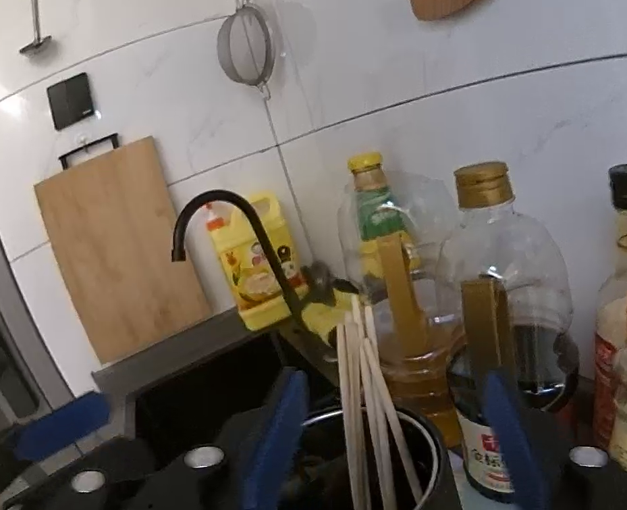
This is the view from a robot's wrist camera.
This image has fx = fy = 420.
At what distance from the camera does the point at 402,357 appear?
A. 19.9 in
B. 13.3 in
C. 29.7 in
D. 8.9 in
B

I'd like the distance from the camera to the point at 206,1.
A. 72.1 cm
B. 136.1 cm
A

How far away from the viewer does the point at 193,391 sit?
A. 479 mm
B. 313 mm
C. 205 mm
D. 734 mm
D

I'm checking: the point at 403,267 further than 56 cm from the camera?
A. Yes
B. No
B

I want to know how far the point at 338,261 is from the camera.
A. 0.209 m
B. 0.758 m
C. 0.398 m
B

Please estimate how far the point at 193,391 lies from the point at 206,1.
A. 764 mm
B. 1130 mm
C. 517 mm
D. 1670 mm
A

